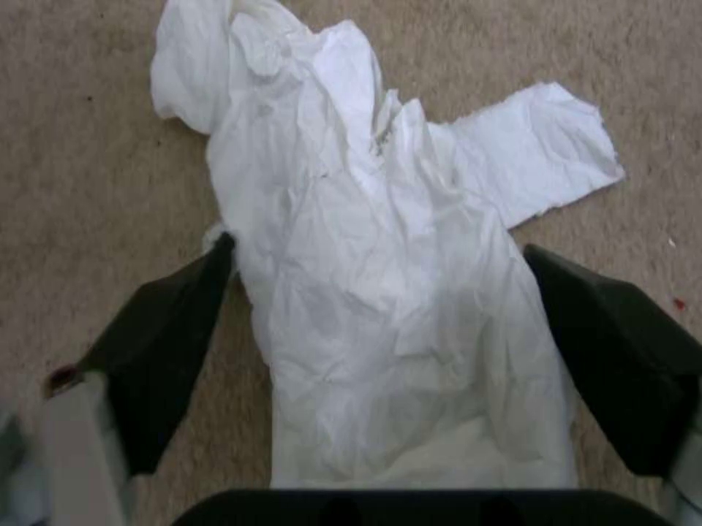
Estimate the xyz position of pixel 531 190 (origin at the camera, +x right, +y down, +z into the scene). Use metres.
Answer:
(0.073, -0.022, 0.143)

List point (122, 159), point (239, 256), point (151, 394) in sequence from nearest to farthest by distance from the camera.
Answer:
point (151, 394)
point (239, 256)
point (122, 159)

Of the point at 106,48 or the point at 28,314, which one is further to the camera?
the point at 106,48

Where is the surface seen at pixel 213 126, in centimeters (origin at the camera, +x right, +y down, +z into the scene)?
(-5.5, -4.1, 14.2)

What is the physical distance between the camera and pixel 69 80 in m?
0.17

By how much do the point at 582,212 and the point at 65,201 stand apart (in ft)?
0.72

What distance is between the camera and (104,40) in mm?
172

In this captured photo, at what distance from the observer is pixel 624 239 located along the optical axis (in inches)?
5.74

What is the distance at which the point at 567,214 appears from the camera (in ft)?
0.48

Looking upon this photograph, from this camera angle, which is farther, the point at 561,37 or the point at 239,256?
the point at 561,37

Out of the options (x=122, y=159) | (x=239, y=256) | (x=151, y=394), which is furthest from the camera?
(x=122, y=159)

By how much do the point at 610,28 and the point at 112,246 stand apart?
0.781 ft

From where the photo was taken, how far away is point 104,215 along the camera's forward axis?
151 mm

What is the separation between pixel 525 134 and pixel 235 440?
0.15 m

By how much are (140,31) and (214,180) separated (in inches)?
3.52

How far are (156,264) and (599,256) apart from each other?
181 mm

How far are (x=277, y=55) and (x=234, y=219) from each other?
50mm

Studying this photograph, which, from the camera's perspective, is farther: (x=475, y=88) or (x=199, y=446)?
(x=475, y=88)

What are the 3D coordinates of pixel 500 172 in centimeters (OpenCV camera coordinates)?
(6.0, -2.7, 14.4)

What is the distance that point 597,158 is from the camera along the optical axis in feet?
0.48

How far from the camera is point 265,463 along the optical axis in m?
0.13

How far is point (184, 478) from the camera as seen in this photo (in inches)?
4.89

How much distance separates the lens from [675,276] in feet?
0.47
